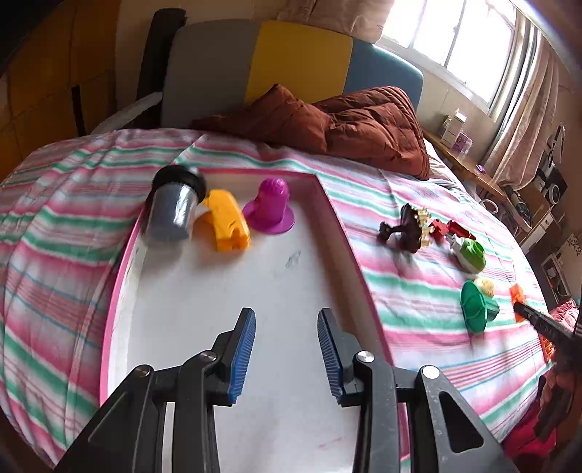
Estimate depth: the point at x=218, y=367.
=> 7.4 cm
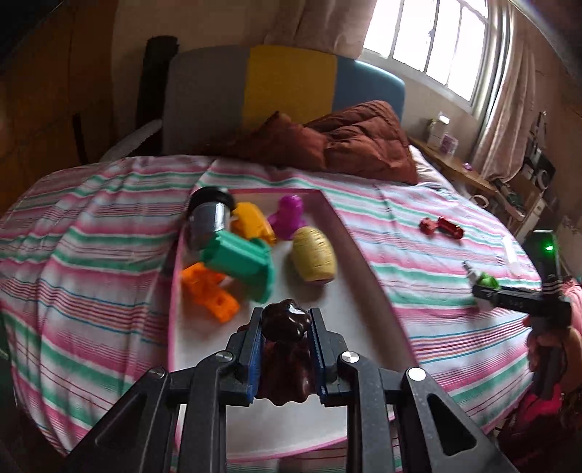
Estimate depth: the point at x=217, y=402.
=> 5.4 cm
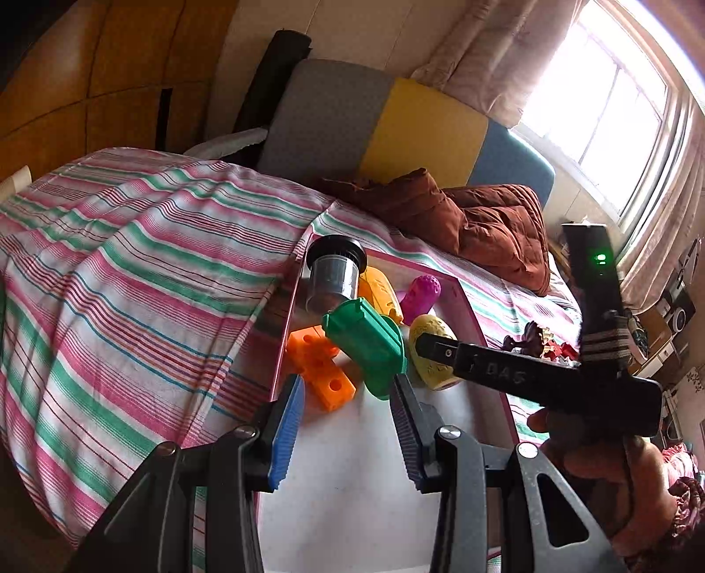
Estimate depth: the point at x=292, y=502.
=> 12.7 cm
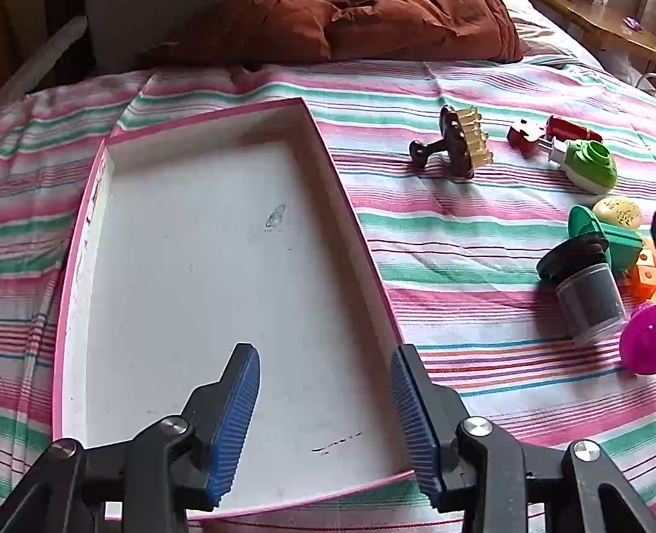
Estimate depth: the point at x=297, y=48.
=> 39.3 cm
